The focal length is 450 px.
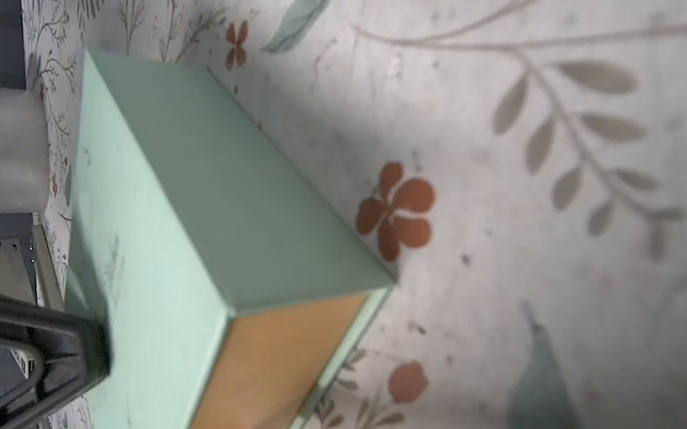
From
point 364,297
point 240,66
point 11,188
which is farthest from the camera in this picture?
point 11,188

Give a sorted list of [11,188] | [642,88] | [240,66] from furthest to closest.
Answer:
[11,188] > [240,66] > [642,88]

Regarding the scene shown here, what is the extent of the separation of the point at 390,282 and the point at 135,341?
0.057 m

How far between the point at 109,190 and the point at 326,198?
5.2 centimetres

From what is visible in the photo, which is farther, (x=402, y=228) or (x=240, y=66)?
(x=240, y=66)

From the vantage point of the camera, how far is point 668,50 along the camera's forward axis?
0.060 m

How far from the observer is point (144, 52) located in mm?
173

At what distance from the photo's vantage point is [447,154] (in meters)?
0.079

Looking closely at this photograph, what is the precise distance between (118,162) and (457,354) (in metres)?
0.078

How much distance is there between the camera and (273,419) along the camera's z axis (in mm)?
94

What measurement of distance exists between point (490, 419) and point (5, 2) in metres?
0.584

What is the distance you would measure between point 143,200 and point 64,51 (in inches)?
10.02

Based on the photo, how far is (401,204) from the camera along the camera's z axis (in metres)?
0.085

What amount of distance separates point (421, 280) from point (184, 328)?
42mm

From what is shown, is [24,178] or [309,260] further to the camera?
[24,178]

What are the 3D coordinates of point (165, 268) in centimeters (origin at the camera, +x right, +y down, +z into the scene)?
(-3.3, 0.9, 7.8)

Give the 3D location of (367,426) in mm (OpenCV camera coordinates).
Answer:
(5, 40, 89)

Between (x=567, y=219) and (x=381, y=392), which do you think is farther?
(x=381, y=392)

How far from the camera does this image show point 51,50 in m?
0.306

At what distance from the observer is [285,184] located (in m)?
0.098

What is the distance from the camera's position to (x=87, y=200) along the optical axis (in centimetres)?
11.6

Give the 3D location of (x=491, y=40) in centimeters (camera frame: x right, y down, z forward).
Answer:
(2.0, -2.3, 7.4)

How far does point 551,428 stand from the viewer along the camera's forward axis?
66 mm
